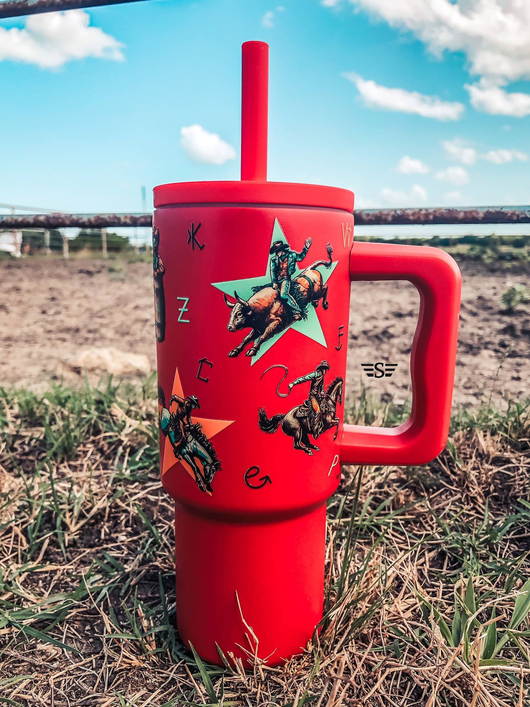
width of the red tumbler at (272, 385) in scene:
0.14 meters
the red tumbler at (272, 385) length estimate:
0.30 meters
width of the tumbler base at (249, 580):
0.08 meters
